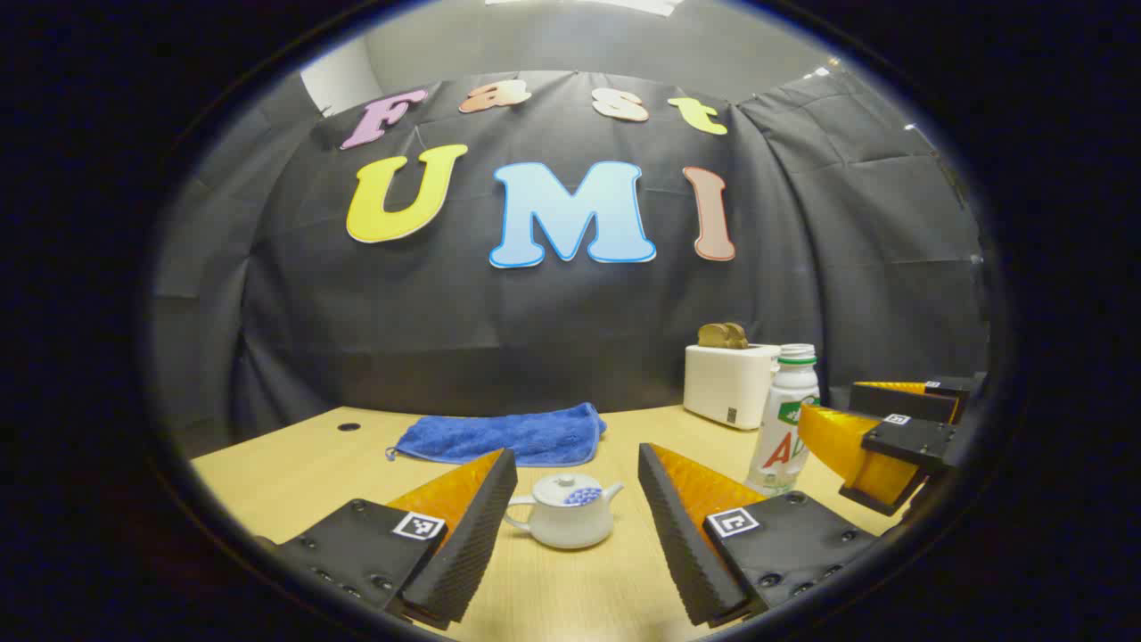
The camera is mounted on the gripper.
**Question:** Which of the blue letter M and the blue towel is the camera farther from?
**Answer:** blue letter M

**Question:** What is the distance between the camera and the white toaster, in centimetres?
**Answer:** 44.7

